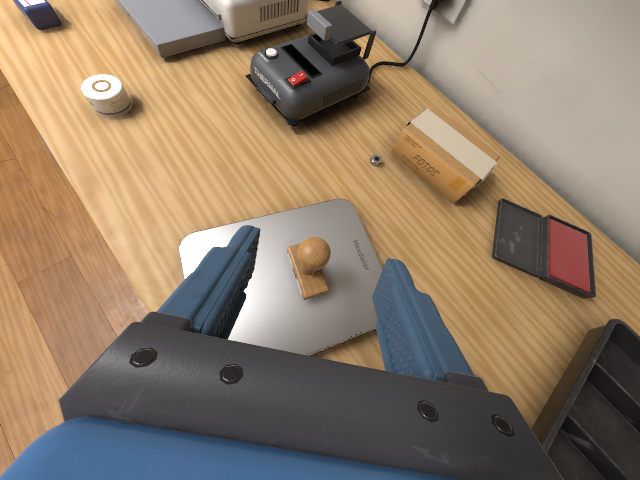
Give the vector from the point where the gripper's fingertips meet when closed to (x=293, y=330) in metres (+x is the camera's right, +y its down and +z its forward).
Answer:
(-0.028, 0.082, 0.130)

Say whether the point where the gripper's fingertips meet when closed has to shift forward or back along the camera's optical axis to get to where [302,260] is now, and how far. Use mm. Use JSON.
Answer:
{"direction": "forward", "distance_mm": 93}

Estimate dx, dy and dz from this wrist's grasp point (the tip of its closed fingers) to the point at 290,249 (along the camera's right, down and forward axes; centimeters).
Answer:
(-3.3, -0.3, 14.8)

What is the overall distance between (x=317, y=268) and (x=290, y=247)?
6.4 cm

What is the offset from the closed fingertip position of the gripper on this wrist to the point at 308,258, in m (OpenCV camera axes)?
(-0.010, 0.003, 0.089)

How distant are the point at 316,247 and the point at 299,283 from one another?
0.07 metres

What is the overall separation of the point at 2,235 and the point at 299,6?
1430 millimetres

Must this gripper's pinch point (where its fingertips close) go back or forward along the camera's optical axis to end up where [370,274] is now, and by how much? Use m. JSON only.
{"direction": "forward", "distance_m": 0.171}

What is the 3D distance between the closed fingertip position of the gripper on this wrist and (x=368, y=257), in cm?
18.9

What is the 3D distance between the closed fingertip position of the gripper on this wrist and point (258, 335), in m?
0.16

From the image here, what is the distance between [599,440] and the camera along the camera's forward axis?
30.5cm

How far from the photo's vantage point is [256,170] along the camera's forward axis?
0.38 meters

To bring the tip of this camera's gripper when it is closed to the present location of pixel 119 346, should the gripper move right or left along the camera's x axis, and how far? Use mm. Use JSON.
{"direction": "left", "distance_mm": 41}

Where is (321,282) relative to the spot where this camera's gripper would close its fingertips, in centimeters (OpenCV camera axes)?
(0.2, 3.2, 13.9)

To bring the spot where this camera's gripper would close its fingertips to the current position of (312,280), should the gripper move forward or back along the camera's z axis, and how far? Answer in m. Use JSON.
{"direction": "forward", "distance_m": 0.138}

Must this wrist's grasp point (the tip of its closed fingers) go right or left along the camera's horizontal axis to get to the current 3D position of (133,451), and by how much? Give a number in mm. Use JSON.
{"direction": "left", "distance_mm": 28}

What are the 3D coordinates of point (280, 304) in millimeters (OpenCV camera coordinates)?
(-43, 70, 292)

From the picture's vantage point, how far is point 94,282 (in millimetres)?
1065

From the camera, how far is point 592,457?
287 millimetres

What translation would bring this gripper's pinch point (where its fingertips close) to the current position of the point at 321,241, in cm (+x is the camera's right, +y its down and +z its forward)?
(0.2, -1.2, 9.6)
